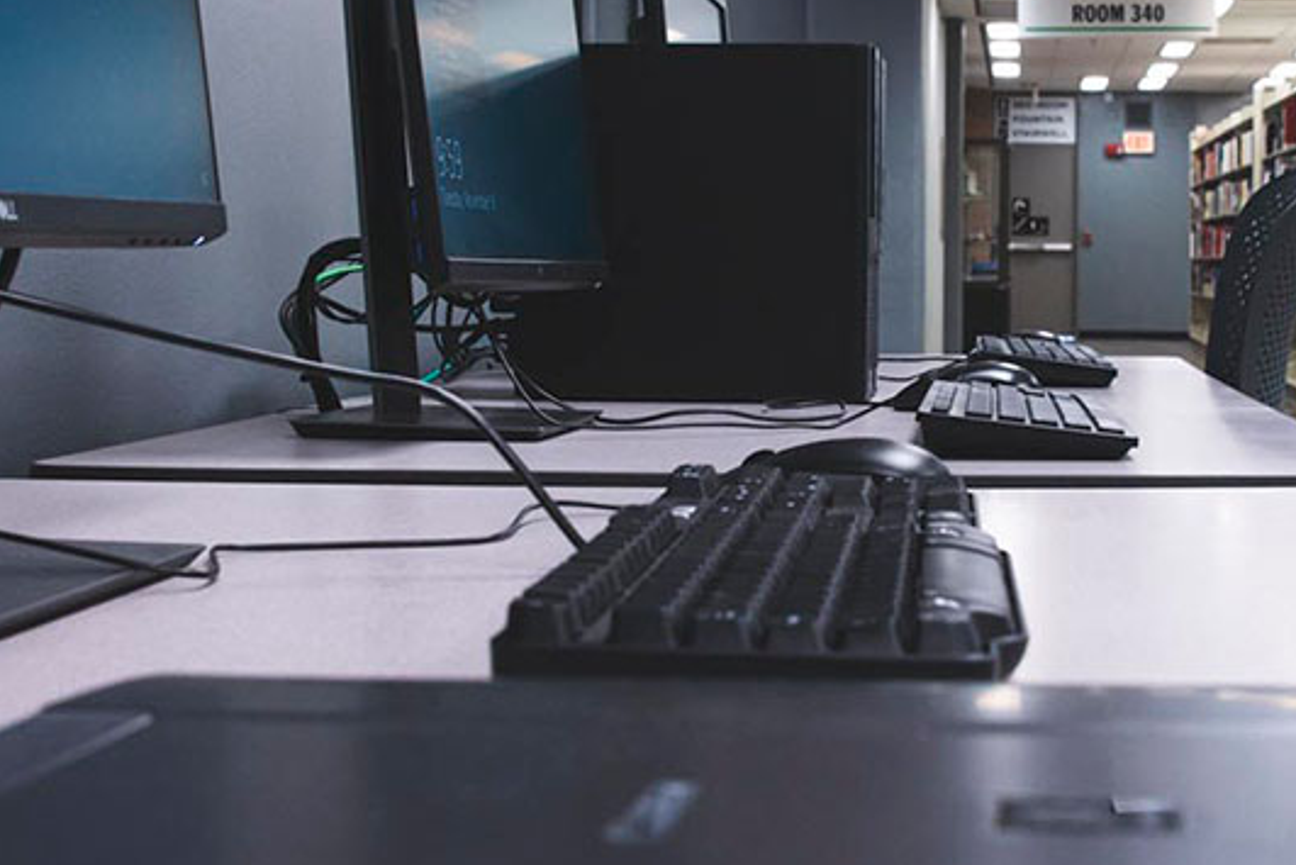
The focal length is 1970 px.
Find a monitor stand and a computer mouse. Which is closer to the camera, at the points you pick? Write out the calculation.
Monitor stand: pixel (393, 220), depth ≈ 123.9 cm
Computer mouse: pixel (858, 459), depth ≈ 101.0 cm
Depths: 101.0 < 123.9
Closer: computer mouse
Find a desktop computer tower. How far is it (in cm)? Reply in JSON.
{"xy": [727, 225], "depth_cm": 161.5}
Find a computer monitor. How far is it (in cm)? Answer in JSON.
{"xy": [459, 105], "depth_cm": 124.0}
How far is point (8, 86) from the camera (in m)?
0.83
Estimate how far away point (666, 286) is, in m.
1.63
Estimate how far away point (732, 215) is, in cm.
161.4
